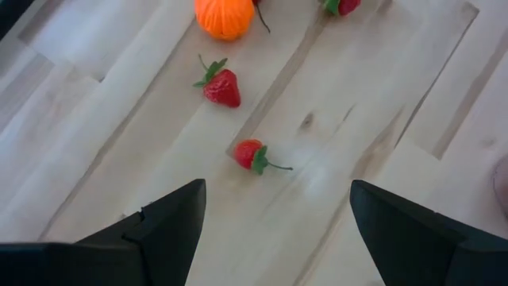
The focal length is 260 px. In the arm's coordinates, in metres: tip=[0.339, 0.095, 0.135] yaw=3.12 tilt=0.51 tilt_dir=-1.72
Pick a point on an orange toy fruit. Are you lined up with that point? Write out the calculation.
Orange toy fruit: pixel (225, 16)
Spot straight below the gripper: (258, 188)
Offset right in the image ~ -0.030 m
Offset up in the image ~ 0.141 m
Image right, in the arm's axes = (cos(yaw), sin(yaw)) = (cos(3.12), sin(3.12)) = (-1.000, 0.022)
Image up, in the arm's axes = (-sin(yaw), cos(yaw)) = (-0.022, -1.000)
Move = offset right * image right + offset up * image up = -0.030 * (-1.000, 0.022) + 0.141 * (-0.022, -1.000) = (0.027, -0.142) m
New position = tip + move = (0.339, 0.095) + (0.027, -0.142) = (0.366, -0.047) m
Length of the move = sqrt(0.027**2 + (-0.142)**2) = 0.145 m
Lined up (within 0.02 m)? 0.145 >= 0.02, so no
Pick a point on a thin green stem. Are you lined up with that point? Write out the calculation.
Thin green stem: pixel (282, 168)
Spot straight below the gripper: (258, 188)
Offset right in the image ~ 0.022 m
Offset up in the image ~ 0.017 m
Image right, in the arm's axes = (cos(yaw), sin(yaw)) = (cos(3.12), sin(3.12)) = (-1.000, 0.022)
Image up, in the arm's axes = (-sin(yaw), cos(yaw)) = (-0.022, -1.000)
Move = offset right * image right + offset up * image up = 0.022 * (-1.000, 0.022) + 0.017 * (-0.022, -1.000) = (-0.022, -0.017) m
New position = tip + move = (0.339, 0.095) + (-0.022, -0.017) = (0.317, 0.078) m
Length of the move = sqrt((-0.022)**2 + (-0.017)**2) = 0.028 m
Lined up (within 0.02 m)? 0.028 >= 0.02, so no
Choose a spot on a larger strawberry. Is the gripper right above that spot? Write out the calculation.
Larger strawberry: pixel (219, 84)
Spot straight below the gripper: (258, 188)
Offset right in the image ~ -0.035 m
Offset up in the image ~ 0.085 m
Image right, in the arm's axes = (cos(yaw), sin(yaw)) = (cos(3.12), sin(3.12)) = (-1.000, 0.022)
Image up, in the arm's axes = (-sin(yaw), cos(yaw)) = (-0.022, -1.000)
Move = offset right * image right + offset up * image up = -0.035 * (-1.000, 0.022) + 0.085 * (-0.022, -1.000) = (0.033, -0.086) m
New position = tip + move = (0.339, 0.095) + (0.033, -0.086) = (0.372, 0.009) m
Length of the move = sqrt(0.033**2 + (-0.086)**2) = 0.092 m
Lined up (within 0.02 m)? 0.092 >= 0.02, so no
